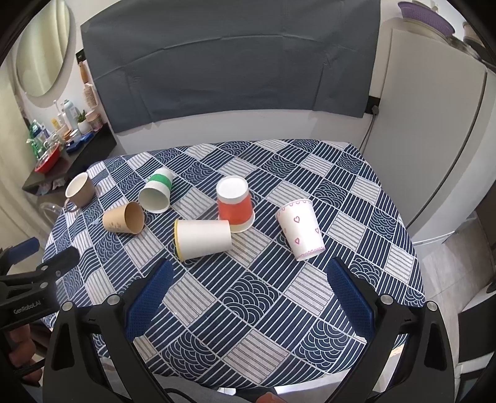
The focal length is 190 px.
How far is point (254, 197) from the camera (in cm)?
41.0
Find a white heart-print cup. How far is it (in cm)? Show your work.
Pixel: (297, 219)
Edge pixels: (286, 237), (317, 221)
Apparent span = sqrt((317 - 286)^2 + (237 - 221)^2) = 35 px
Actual span ≈ 5.8 cm
Depth = focal length * actual span / apparent span = 190 * 5.8 / 35 = 31.5 cm
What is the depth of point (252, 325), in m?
0.25
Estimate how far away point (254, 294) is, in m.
0.28
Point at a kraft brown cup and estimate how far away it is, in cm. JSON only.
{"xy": [128, 217], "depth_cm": 33.8}
